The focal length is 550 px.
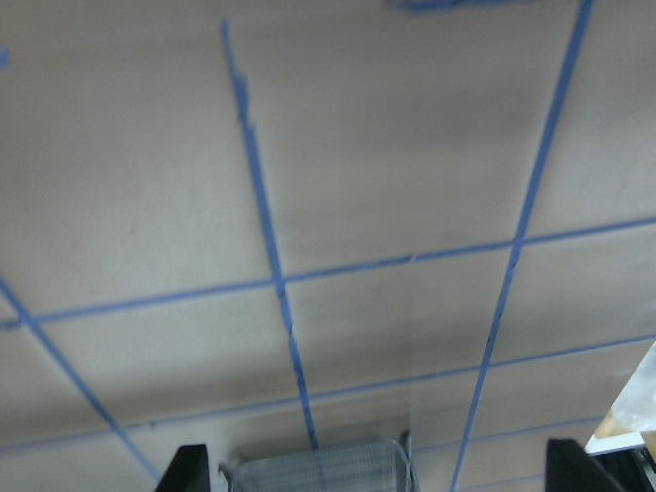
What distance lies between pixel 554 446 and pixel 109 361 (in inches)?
18.70

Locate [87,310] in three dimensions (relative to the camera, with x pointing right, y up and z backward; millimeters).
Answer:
(-208, -56, -476)

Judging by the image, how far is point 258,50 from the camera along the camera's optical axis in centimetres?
34.7

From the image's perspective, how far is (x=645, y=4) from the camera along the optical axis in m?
0.372

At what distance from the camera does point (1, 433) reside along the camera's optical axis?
0.573 meters

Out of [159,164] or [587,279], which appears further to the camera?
[587,279]

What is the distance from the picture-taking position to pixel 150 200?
410 mm

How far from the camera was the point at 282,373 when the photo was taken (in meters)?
0.594

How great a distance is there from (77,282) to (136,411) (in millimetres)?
204

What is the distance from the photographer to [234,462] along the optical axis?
70.9 centimetres

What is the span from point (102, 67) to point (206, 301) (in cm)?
22.5

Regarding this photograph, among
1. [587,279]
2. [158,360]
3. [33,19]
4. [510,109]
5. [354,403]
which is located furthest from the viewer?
[354,403]

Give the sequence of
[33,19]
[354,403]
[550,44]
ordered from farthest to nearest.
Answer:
[354,403], [550,44], [33,19]

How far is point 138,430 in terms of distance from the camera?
61.7 centimetres

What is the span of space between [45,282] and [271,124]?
229 millimetres

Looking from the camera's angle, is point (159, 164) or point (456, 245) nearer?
point (159, 164)

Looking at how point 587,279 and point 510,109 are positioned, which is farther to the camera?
point 587,279

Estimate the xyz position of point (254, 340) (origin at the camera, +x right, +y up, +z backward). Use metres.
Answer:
(-0.073, -0.094, -0.546)

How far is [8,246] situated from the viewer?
41.6 cm

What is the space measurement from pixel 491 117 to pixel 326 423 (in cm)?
43.8

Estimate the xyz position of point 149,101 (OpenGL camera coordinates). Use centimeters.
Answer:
(-11.6, 9.3, -35.7)

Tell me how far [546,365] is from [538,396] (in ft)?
0.247

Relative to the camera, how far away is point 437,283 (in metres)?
0.535
